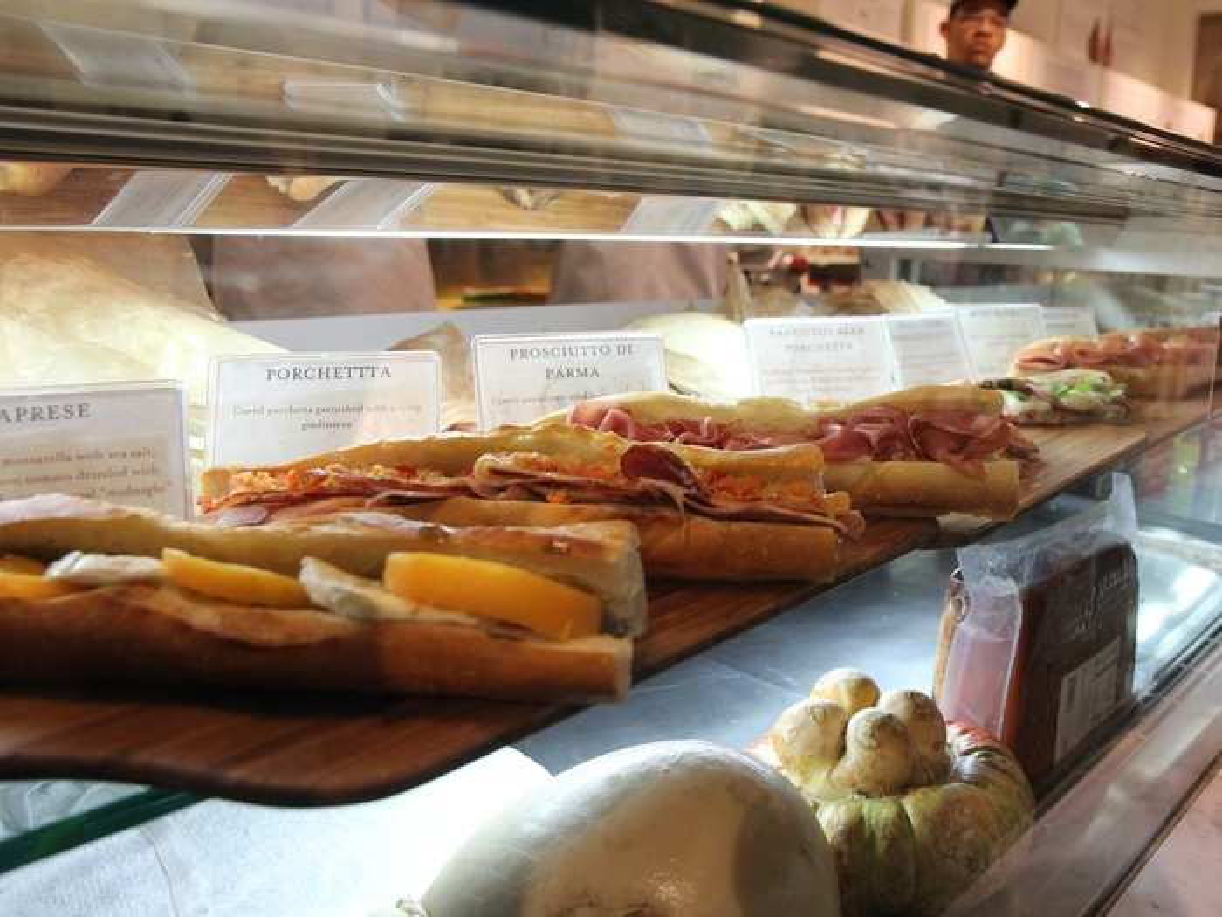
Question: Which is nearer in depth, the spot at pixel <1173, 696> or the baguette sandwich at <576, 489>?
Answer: the baguette sandwich at <576, 489>

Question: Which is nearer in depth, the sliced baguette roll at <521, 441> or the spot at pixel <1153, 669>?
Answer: the sliced baguette roll at <521, 441>

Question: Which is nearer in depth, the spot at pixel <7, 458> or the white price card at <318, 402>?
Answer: the spot at pixel <7, 458>

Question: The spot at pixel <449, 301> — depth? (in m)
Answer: 0.773 meters

